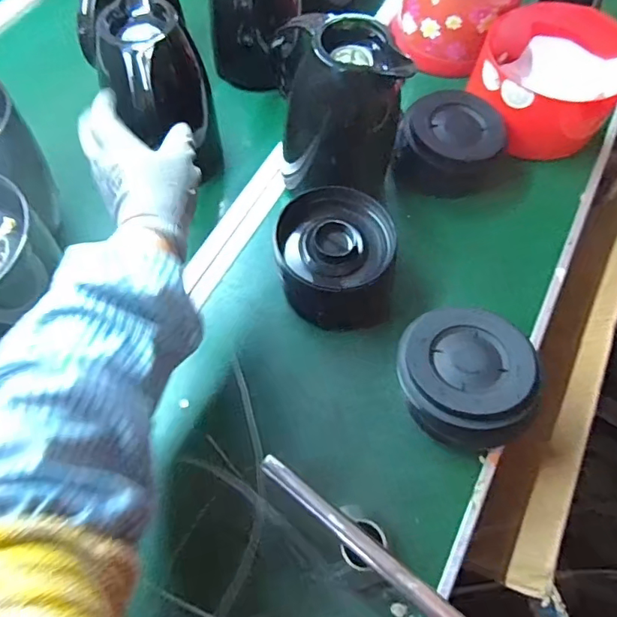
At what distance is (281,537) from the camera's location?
48.8cm

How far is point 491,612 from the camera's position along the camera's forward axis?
563mm

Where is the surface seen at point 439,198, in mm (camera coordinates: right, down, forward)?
(161, -138, 640)

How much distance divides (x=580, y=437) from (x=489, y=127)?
13.94 inches

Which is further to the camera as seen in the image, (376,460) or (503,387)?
(376,460)

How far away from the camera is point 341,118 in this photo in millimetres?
508

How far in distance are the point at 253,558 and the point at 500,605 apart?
10.68 inches

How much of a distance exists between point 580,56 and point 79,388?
72.2cm

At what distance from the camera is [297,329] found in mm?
563

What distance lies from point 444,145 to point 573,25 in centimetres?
25.7

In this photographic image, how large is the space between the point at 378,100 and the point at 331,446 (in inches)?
13.69

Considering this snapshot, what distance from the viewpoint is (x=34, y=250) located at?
42.1 cm

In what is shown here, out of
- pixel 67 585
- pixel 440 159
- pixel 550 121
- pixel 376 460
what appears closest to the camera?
pixel 67 585

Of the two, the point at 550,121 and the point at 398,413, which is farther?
the point at 550,121

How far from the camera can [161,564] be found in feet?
1.510

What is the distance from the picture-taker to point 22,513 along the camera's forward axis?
25.4 centimetres

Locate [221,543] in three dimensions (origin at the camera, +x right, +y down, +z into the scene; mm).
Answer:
(-82, 213, 480)

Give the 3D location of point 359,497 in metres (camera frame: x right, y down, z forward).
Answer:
(0.047, 0.177, 0.505)

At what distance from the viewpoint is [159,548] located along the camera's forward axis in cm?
46.5

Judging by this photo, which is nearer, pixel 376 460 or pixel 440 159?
pixel 376 460

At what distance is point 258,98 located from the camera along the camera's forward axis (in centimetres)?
71.3

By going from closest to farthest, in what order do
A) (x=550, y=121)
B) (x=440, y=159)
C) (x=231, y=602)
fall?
1. (x=231, y=602)
2. (x=440, y=159)
3. (x=550, y=121)
